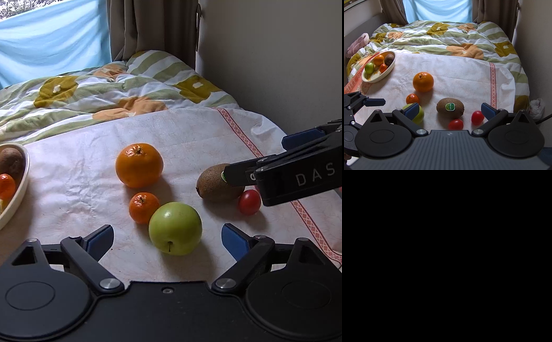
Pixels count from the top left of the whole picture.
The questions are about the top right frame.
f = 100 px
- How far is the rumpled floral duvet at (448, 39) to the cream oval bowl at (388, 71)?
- 24.3 inches
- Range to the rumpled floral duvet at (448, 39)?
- 31.2 inches
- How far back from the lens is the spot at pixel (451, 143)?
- 1.9 inches
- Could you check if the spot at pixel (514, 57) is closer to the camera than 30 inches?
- Yes
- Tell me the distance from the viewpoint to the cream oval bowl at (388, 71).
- 12.6 inches
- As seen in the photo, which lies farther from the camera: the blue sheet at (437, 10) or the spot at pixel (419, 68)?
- The blue sheet at (437, 10)
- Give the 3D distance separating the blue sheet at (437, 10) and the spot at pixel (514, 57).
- 51.7 inches
